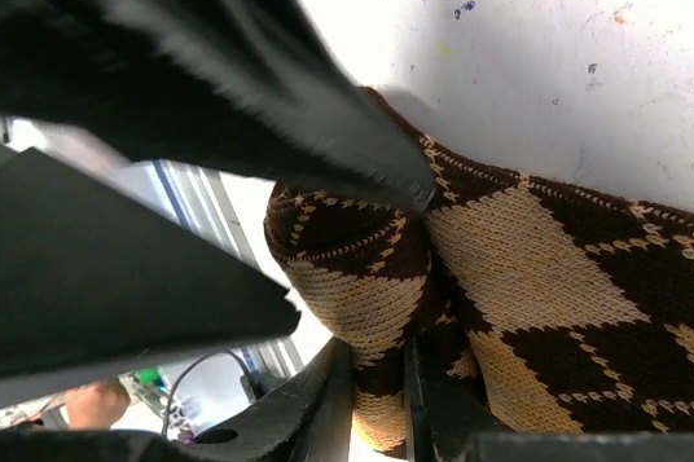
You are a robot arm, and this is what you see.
To center on the fabric @ (588, 312), the arm must translate right.
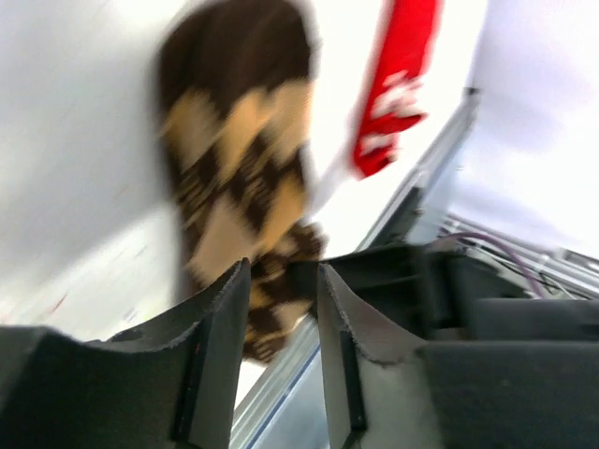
To center on the fabric @ (234, 83), the arm must translate left.
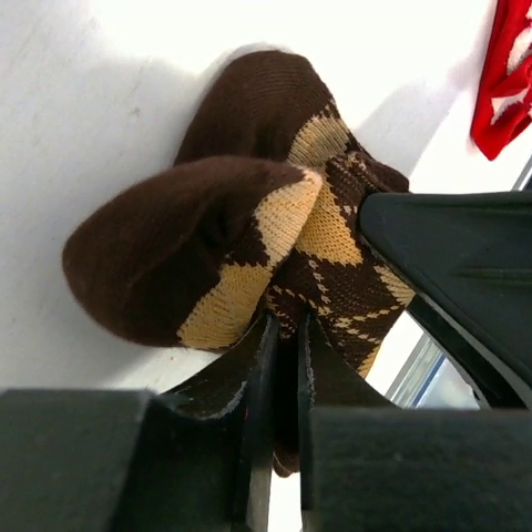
To center on the fabric @ (242, 232), the arm must translate left.
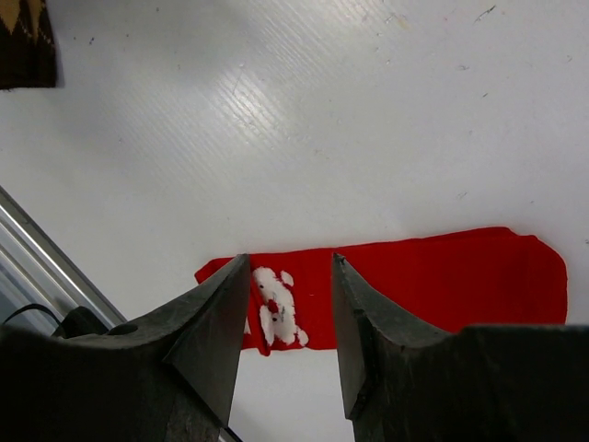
To center on the fabric @ (491, 275), the arm must translate right.
